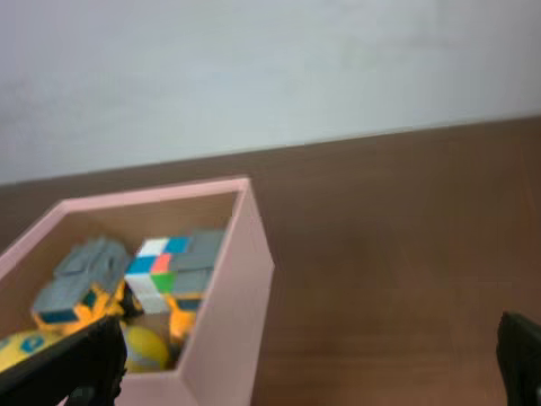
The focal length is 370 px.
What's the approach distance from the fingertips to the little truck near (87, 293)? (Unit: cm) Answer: Close to 16.1 centimeters.
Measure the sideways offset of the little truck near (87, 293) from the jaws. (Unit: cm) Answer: 17.2 centimeters left, roughly.
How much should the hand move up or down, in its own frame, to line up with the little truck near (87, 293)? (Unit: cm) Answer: You'd move 11.7 centimeters down.
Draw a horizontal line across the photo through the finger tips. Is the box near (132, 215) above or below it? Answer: In the photo, the box near (132, 215) is above the finger tips.
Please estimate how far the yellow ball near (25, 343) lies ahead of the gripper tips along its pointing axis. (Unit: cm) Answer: Approximately 10.4 centimeters.
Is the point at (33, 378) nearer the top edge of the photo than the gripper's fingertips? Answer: No.
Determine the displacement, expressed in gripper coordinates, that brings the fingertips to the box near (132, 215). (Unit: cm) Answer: Shift 16.3 centimeters left, 8.6 centimeters down and 23.8 centimeters forward.
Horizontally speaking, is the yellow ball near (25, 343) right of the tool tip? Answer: no
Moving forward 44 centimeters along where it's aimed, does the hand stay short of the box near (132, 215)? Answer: no
